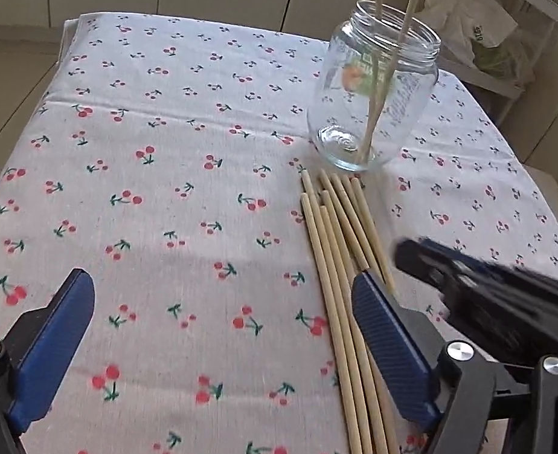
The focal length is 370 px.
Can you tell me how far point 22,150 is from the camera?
20.6cm

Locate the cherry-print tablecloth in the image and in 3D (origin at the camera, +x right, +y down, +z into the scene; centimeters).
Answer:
(163,166), at (-7.7, -4.0, 23.9)

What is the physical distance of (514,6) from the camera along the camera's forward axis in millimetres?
718

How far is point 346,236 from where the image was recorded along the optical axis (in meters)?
0.248

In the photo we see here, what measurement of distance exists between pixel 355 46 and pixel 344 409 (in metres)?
0.216

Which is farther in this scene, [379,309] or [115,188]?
[115,188]

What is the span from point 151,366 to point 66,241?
0.085 m

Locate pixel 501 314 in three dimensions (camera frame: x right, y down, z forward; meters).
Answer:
(0.083, 0.035, 0.118)

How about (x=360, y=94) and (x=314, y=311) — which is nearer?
(x=314, y=311)

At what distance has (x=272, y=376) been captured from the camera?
176 mm

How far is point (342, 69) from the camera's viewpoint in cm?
23.8

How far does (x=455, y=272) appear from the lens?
0.541ft

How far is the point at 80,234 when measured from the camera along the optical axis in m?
0.188

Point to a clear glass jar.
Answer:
(374, 95)

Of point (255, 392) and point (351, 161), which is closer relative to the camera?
point (255, 392)

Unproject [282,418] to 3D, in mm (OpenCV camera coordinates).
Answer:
(5, 93, 164)

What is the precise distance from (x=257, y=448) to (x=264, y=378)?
0.037 meters

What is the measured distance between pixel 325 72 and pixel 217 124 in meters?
0.094

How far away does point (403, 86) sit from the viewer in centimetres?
22.7
